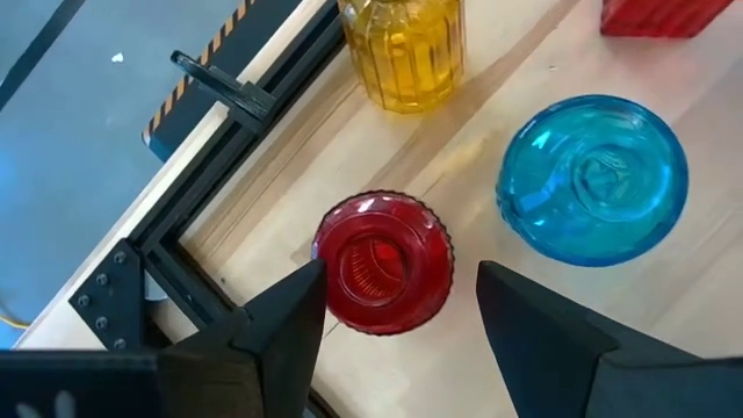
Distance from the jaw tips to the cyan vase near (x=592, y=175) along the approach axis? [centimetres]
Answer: 3.7
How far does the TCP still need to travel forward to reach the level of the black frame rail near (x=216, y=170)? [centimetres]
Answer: 14.7
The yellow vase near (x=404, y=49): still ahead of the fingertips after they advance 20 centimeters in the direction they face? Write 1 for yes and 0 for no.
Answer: 0
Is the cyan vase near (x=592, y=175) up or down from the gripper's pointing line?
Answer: up
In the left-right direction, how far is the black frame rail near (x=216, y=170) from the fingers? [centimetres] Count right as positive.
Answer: -11.5
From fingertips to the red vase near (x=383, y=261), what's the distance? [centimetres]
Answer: 1.0
